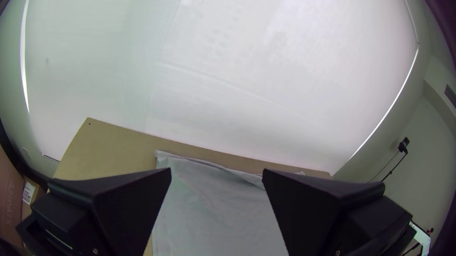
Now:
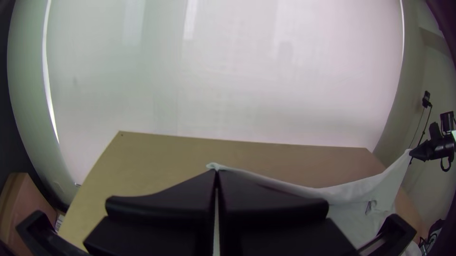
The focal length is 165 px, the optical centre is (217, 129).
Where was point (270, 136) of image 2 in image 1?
[236, 148]
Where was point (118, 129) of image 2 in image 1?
[87, 116]
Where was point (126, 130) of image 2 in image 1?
[94, 118]
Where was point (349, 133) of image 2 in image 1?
[316, 156]
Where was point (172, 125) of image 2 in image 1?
[140, 121]
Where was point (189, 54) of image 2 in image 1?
[171, 54]
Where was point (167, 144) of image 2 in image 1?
[133, 143]
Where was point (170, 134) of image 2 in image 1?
[138, 129]
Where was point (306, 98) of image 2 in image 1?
[283, 121]
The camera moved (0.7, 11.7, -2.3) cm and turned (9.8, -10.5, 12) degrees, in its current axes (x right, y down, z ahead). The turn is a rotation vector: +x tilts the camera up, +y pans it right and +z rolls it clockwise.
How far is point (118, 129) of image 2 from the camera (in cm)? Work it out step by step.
In image 1: (87, 116)
Lens distortion: too large to triangulate
Estimated depth ≈ 51.7 cm
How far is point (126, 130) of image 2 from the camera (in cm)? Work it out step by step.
In image 1: (94, 118)
Lens distortion: too large to triangulate
Estimated depth ≈ 52.1 cm
